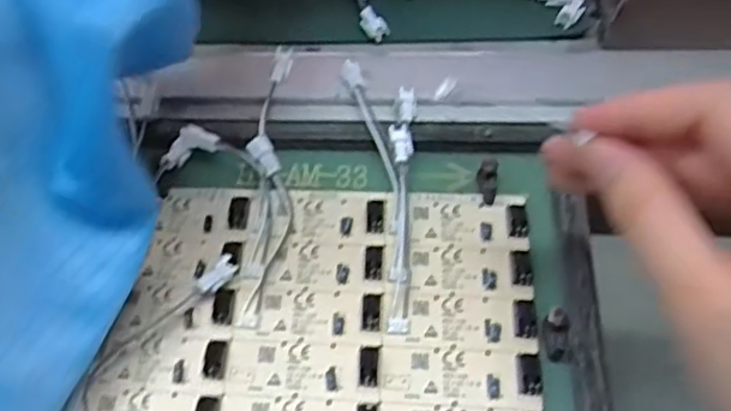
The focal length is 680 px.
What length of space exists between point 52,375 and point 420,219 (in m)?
0.17

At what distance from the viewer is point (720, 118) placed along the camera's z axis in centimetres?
19.0

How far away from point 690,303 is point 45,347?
0.713 ft

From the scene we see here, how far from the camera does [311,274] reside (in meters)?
0.31

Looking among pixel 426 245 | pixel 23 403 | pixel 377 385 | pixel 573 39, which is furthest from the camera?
pixel 573 39

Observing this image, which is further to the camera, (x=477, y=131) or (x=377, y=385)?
(x=477, y=131)

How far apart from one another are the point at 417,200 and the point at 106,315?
149mm

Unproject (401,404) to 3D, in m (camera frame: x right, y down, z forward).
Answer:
(0.015, 0.081, 0.277)

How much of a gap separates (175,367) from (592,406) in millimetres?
170

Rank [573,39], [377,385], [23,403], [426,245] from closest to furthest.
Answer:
[23,403] → [377,385] → [426,245] → [573,39]

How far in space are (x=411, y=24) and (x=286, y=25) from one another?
7.1 cm

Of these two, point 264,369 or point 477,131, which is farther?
point 477,131

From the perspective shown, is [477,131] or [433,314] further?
[477,131]

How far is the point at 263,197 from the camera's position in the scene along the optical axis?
326 millimetres

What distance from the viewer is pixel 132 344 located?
0.956 feet

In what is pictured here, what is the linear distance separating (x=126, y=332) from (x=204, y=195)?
76mm

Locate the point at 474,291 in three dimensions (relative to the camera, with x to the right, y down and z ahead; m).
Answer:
(0.048, 0.038, 0.302)

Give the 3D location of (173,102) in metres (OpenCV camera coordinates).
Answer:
(-0.099, -0.053, 0.349)

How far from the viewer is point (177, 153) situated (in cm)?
33.1

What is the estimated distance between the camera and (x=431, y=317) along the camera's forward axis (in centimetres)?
29.6

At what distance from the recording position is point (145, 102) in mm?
343

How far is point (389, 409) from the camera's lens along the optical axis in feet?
0.90

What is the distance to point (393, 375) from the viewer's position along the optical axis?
283mm
